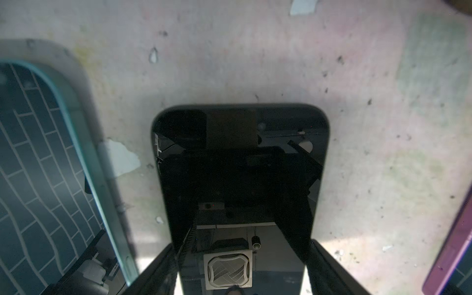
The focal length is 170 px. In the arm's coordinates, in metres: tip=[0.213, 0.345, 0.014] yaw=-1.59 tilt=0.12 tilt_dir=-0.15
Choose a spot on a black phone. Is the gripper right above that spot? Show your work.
Black phone: at (240, 166)
Spot straight below the gripper: (238, 247)
Offset right in the picture ≈ 0.001 m
Offset up in the picture ≈ 0.047 m
Picture right, in the arm's axes = (cos(yaw), sin(yaw)) = (cos(-1.59), sin(-1.59)) = (-0.019, -1.000)
Picture up, in the arm's axes = (-sin(yaw), cos(yaw)) = (1.000, -0.019)
Move = offset right × picture right + offset up × picture up = 0.001 × (-0.019, -1.000) + 0.047 × (1.000, -0.019) = (0.047, -0.002) m
New position = tip + move = (0.213, 0.345) + (0.047, -0.002) = (0.260, 0.343) m
Distance to move = √(0.047² + (-0.002)²) = 0.047 m
Lined up (within 0.02 m)? 0.047 ≥ 0.02, so no
